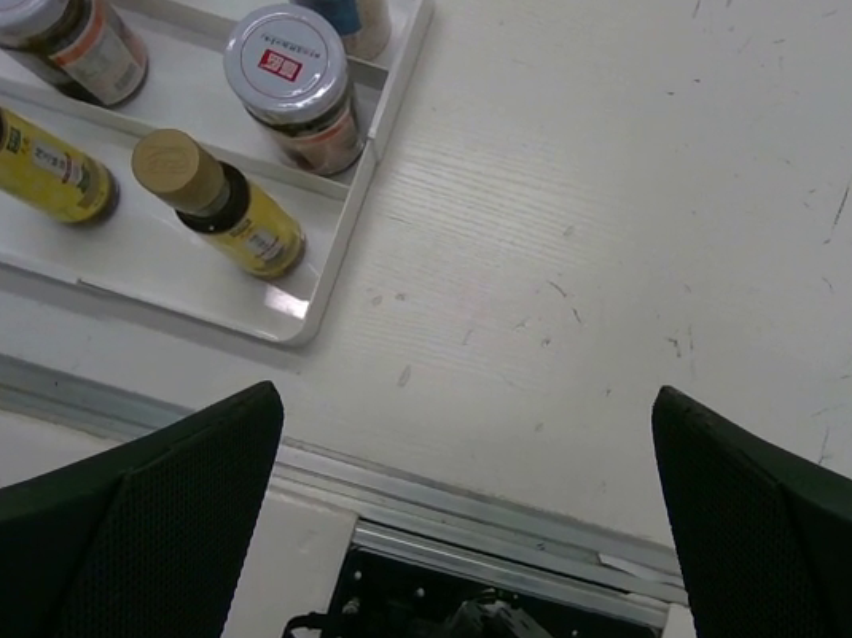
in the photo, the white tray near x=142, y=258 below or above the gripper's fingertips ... Above.
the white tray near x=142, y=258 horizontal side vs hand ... Left.
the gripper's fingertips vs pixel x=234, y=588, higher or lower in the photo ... Higher.
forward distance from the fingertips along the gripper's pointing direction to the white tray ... 8.0 inches.
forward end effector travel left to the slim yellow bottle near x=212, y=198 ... 5.4 inches.
